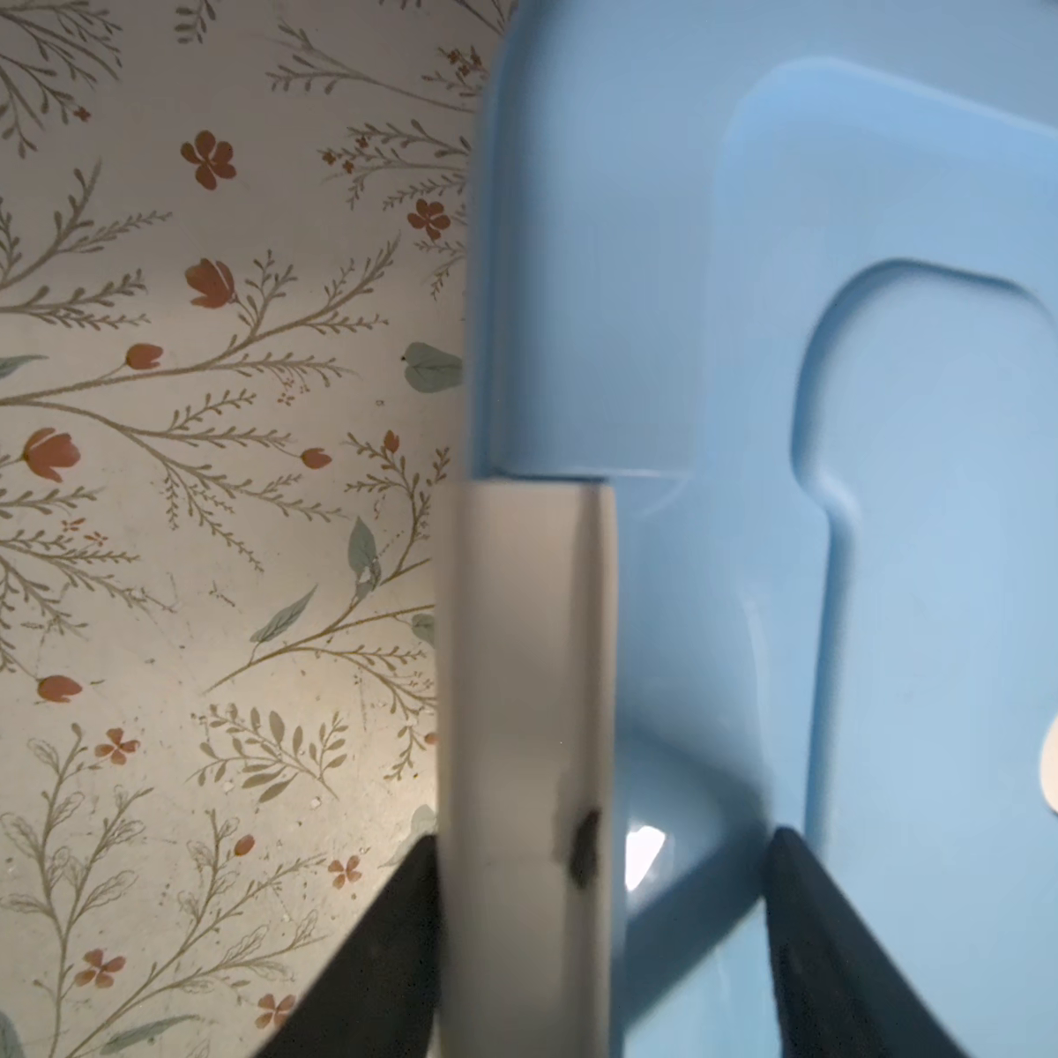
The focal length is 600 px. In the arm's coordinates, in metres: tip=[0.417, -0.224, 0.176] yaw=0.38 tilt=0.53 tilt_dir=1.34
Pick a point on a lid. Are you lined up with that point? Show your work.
Lid: pixel (1040, 367)
Spot straight below the gripper: (599, 873)
Offset right in the picture ≈ 0.079 m
Offset up in the picture ≈ 0.077 m
Picture right, in the arm's axes = (cos(yaw), sin(yaw)) = (cos(0.38), sin(0.38)) = (0.929, 0.371)
Picture up, in the arm's axes = (-sin(yaw), cos(yaw)) = (-0.371, 0.929)
Move = offset right × picture right + offset up × picture up = 0.079 × (0.929, 0.371) + 0.077 × (-0.371, 0.929) = (0.045, 0.101) m
Goal = tip + move = (0.417, -0.224) + (0.045, 0.101) = (0.462, -0.123) m
Length of the move = √(0.045² + 0.101²) = 0.111 m
Lined up (within 0.02 m)? 0.111 ≥ 0.02, so no
